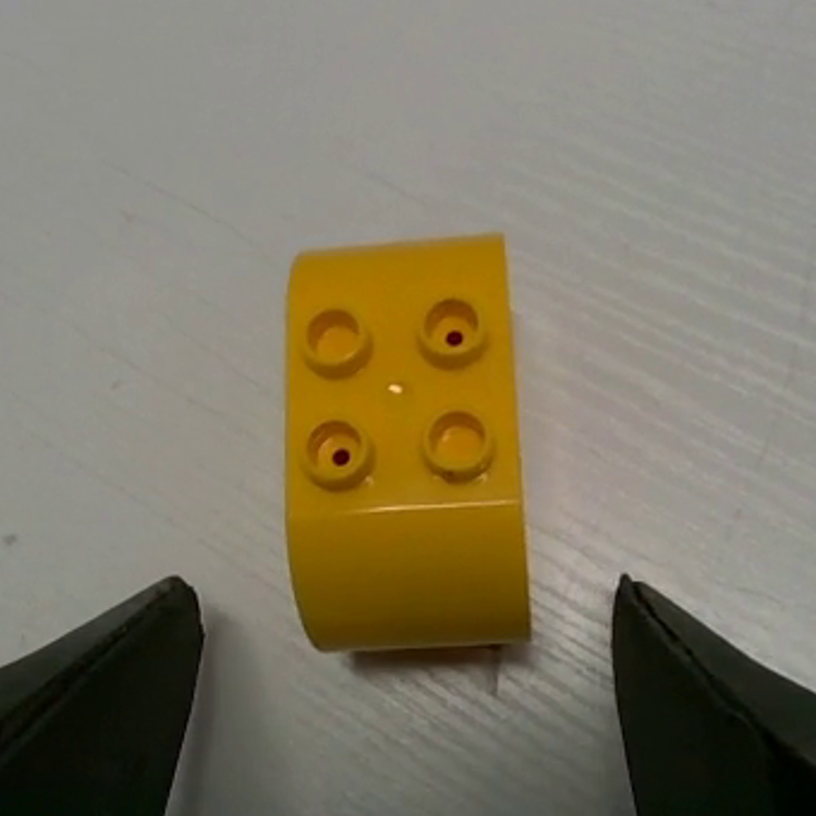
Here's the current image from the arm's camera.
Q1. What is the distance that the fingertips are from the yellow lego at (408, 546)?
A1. Straight-line range from the fingertips to the yellow lego at (408, 546): 2.9 centimeters.

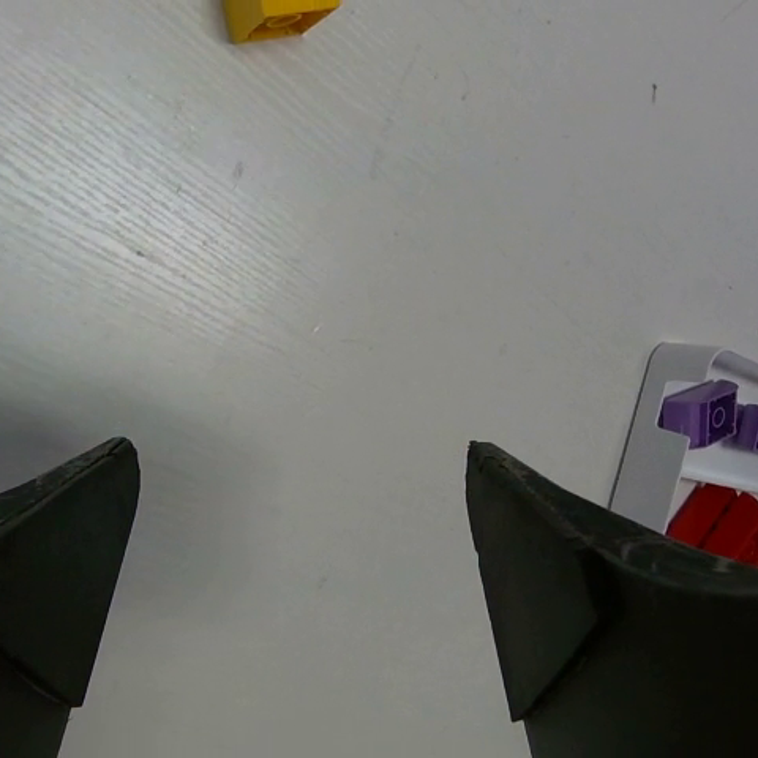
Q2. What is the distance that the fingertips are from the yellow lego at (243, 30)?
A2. Straight-line range from the fingertips to the yellow lego at (243, 30): 16.9 centimeters.

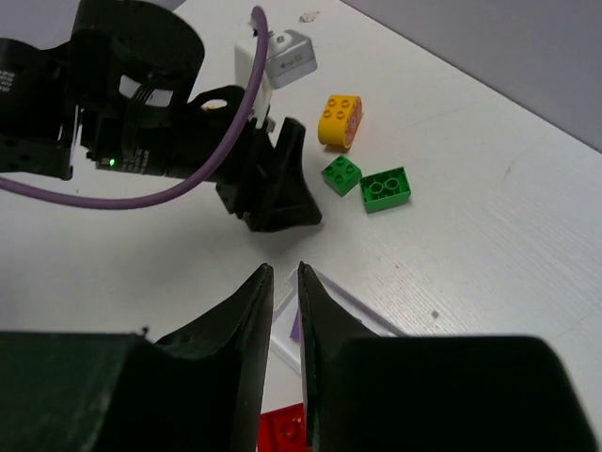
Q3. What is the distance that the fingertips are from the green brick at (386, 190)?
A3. Straight-line range from the fingertips to the green brick at (386, 190): 25.3 centimeters.

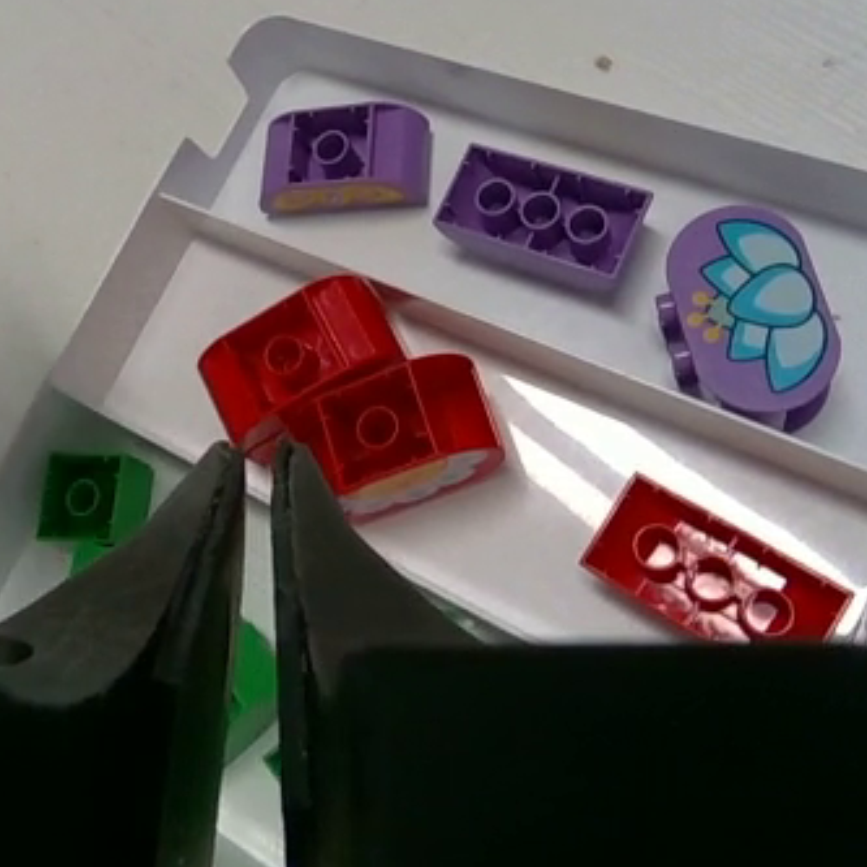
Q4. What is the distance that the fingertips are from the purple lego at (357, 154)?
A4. Straight-line range from the fingertips to the purple lego at (357, 154): 24.2 centimeters.

